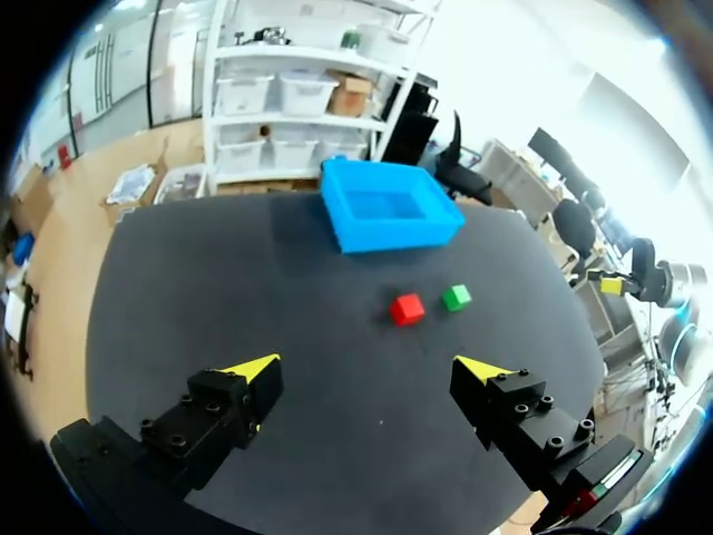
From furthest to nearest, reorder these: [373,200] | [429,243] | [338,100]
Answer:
1. [338,100]
2. [373,200]
3. [429,243]

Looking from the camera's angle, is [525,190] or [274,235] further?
[525,190]

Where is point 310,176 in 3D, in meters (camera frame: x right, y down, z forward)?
(-0.374, -0.638, 1.440)

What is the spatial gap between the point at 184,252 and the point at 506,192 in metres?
3.319

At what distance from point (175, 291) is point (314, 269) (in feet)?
0.655

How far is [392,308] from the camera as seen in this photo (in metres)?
0.317

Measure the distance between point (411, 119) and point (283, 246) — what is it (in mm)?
1579

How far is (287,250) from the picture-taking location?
32.8 centimetres

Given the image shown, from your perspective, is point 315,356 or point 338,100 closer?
point 315,356

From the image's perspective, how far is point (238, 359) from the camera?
0.218 meters

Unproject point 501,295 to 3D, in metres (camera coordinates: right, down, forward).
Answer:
(0.277, 0.047, 0.423)

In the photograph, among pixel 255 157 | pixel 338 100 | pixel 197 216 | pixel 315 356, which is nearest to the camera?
pixel 315 356

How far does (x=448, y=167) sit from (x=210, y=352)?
167.5 centimetres

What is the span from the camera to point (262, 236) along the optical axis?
326mm

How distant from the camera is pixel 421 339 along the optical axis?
31.1cm

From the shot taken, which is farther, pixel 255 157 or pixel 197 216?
pixel 255 157

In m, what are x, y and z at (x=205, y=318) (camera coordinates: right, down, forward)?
(-0.191, 0.054, 0.228)

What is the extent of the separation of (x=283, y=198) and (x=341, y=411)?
1.147ft

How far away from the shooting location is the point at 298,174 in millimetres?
1392

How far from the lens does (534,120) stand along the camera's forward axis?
6.379 feet

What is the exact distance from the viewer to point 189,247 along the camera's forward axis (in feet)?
0.883

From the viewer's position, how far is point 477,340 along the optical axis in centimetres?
33.9

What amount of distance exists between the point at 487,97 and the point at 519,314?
2464 mm
